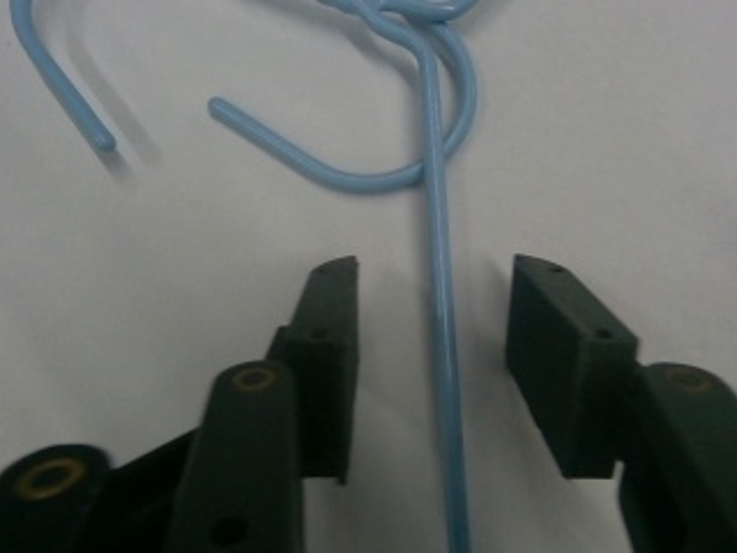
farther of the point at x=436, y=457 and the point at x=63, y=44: the point at x=63, y=44
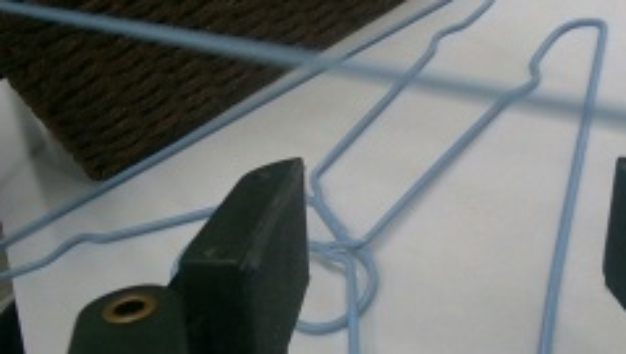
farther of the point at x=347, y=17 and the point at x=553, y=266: the point at x=347, y=17
